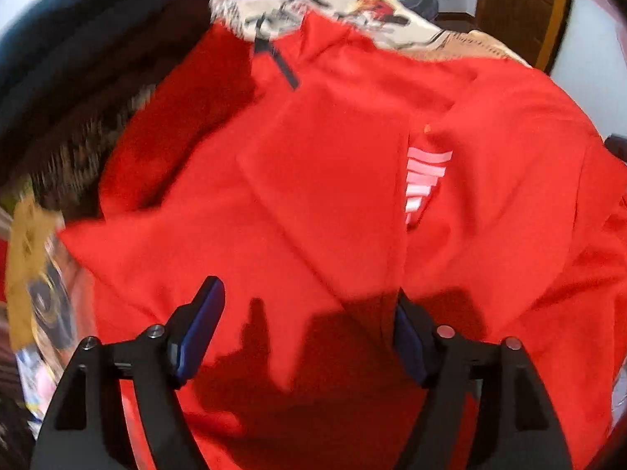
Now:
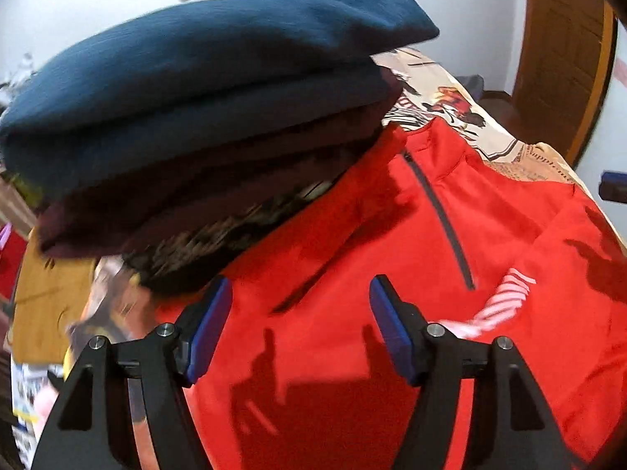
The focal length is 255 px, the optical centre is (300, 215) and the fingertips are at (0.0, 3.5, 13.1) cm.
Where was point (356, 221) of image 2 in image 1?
[203, 117]
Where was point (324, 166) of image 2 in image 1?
[146, 75]
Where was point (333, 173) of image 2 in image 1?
[157, 78]
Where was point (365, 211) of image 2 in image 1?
[211, 108]
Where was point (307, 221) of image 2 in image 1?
[143, 127]
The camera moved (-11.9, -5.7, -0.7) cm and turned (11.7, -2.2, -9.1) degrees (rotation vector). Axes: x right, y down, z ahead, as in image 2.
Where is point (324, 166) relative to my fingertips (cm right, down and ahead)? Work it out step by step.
Same point in image 1: (146, 75)
Lens distortion: too large to triangulate
Estimated depth ≈ 17.4 cm
Right of the camera = (x - centre x) * depth / focal length = (324 - 300) * 17.4 / 255 = 1.6 cm
Down from the camera = (y - centre y) * depth / focal length = (166 - 215) * 17.4 / 255 = -3.3 cm
From the fingertips = (right, down, depth) - fingertips = (1.6, -3.3, 17.4) - (0.0, 3.5, 13.1) = (1.6, -6.8, 4.3) cm
Would the fingertips close on that exact spot? no
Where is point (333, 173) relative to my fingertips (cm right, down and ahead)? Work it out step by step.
Same point in image 1: (157, 78)
Lens distortion: too large to triangulate
Estimated depth ≈ 18.4 cm
Right of the camera = (x - centre x) * depth / focal length = (333 - 300) * 18.4 / 255 = 2.4 cm
Down from the camera = (y - centre y) * depth / focal length = (173 - 215) * 18.4 / 255 = -3.0 cm
From the fingertips = (right, down, depth) - fingertips = (2.4, -3.0, 18.4) - (0.0, 3.5, 13.1) = (2.4, -6.5, 5.3) cm
Would the fingertips close on that exact spot? no
